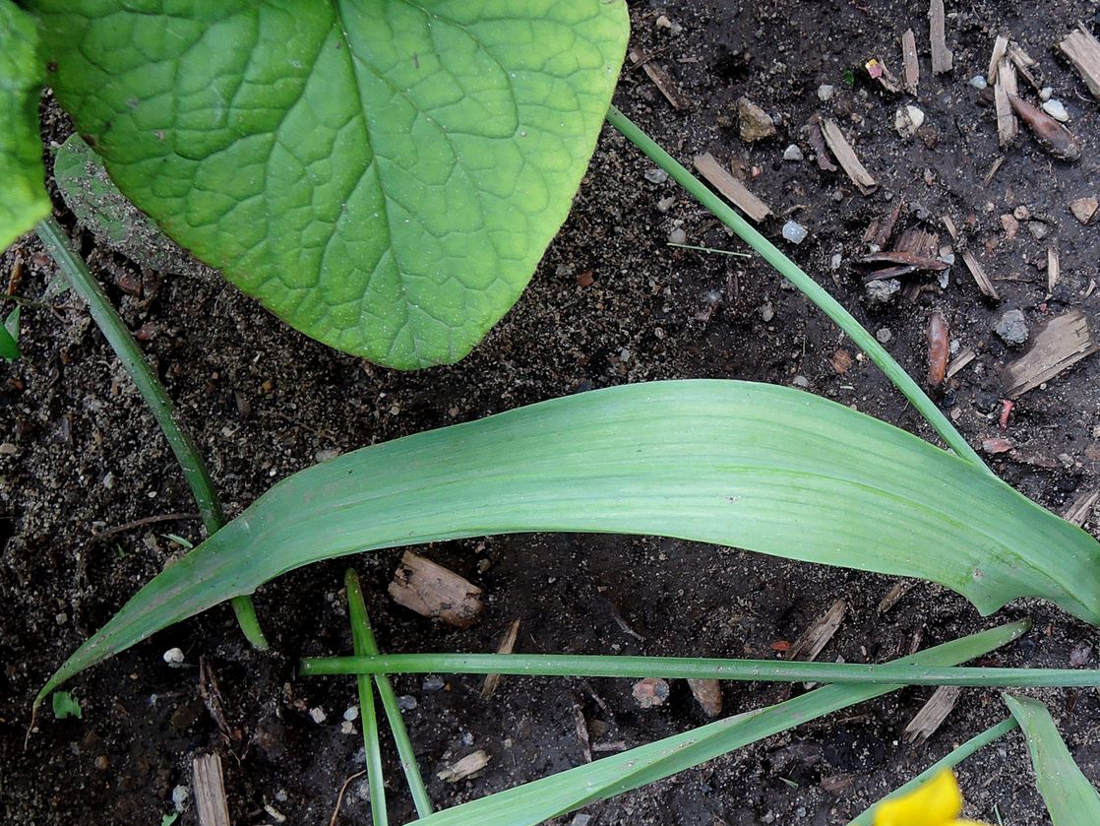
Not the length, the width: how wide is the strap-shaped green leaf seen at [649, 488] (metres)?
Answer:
0.028 metres wide.
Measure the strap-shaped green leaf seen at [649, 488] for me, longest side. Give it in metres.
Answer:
around 0.209 metres
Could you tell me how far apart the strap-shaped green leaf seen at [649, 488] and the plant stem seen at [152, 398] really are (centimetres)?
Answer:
approx 11.5 centimetres
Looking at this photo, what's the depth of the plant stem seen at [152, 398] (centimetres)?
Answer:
About 24.6 centimetres from the camera.
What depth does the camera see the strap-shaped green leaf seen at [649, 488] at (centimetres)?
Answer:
The camera is 21.8 centimetres from the strap-shaped green leaf seen at [649, 488].
